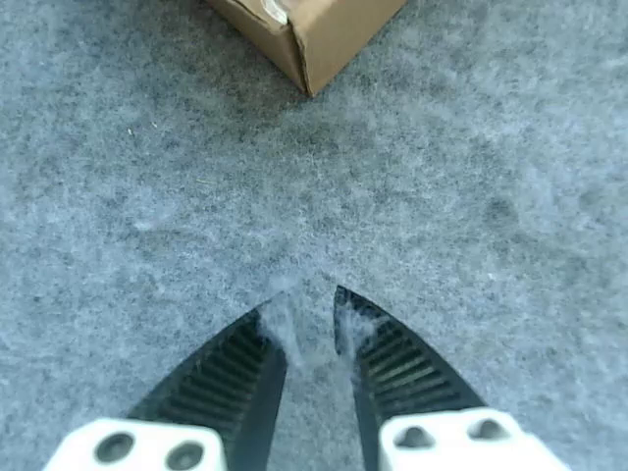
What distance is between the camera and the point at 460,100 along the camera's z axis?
13.6 cm

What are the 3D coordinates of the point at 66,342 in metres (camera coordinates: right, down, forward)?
(-0.079, 0.035, 0.142)

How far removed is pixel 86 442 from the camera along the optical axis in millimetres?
71

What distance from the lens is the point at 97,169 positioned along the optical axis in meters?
0.146

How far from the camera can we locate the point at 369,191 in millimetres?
136

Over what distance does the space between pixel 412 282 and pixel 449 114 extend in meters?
0.052

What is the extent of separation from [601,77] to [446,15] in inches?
1.94

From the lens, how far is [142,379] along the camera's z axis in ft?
0.456

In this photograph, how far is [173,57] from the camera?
5.75 inches

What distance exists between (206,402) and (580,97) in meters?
0.132

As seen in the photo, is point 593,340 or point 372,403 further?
point 593,340

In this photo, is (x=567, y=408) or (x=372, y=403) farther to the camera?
(x=567, y=408)

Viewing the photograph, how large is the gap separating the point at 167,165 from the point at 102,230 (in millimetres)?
30

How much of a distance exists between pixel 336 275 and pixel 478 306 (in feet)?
0.140

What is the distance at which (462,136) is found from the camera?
0.135 meters

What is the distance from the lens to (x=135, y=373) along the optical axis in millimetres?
139

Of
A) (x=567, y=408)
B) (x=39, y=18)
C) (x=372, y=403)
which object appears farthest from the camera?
(x=39, y=18)

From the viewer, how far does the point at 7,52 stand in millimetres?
152

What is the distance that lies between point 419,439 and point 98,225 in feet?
0.385

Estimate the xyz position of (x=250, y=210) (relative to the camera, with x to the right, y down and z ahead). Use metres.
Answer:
(-0.020, -0.007, 0.140)

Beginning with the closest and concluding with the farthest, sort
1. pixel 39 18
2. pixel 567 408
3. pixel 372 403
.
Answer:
1. pixel 372 403
2. pixel 567 408
3. pixel 39 18

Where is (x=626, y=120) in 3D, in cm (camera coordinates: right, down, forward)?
(9.2, -3.3, 13.0)

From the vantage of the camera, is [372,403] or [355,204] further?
[355,204]
